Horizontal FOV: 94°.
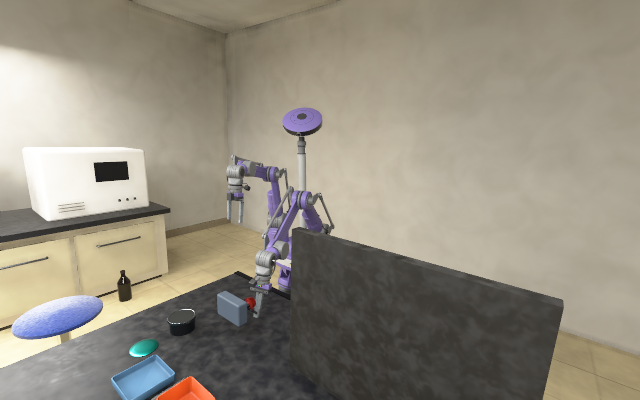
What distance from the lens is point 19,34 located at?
3021mm

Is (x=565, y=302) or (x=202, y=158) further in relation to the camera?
(x=202, y=158)

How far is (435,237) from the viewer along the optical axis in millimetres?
3219

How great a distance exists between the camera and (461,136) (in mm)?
2919

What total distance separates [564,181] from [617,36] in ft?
3.623

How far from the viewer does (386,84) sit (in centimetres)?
330.2

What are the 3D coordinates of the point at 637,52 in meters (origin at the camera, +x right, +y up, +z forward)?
(2.294, 1.066, 2.139)

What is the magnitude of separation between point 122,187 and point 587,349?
4.425 m

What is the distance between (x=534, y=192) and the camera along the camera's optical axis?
2.628 m

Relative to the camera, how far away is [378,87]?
11.037 feet

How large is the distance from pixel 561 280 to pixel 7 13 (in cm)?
582.3

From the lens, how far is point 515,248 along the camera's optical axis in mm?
2779

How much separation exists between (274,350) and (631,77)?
10.019 feet

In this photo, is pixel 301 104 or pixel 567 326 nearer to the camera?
pixel 567 326

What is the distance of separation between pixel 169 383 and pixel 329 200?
125.22 inches

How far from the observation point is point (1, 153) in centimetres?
305.0

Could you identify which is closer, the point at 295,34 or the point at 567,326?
the point at 567,326

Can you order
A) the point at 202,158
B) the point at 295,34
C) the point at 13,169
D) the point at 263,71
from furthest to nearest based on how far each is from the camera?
the point at 202,158
the point at 263,71
the point at 295,34
the point at 13,169

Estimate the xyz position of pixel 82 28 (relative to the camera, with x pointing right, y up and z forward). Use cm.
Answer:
(-272.9, 197.1, 340.2)

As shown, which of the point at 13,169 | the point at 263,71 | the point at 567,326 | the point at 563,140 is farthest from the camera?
the point at 263,71

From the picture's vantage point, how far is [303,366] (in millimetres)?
1007

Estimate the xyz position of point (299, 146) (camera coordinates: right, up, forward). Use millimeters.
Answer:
(-126, 328, 1814)

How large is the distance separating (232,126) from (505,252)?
4.313 m
